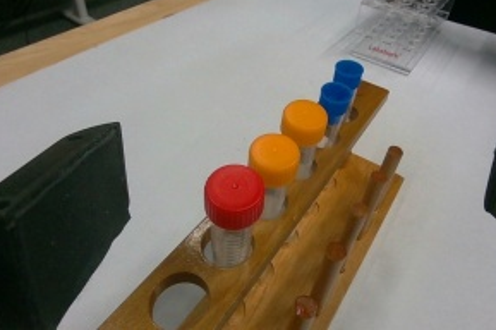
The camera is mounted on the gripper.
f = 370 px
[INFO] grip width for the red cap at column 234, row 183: 0.8 in
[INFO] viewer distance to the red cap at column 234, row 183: 5.1 in
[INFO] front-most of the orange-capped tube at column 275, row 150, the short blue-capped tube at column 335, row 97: the orange-capped tube
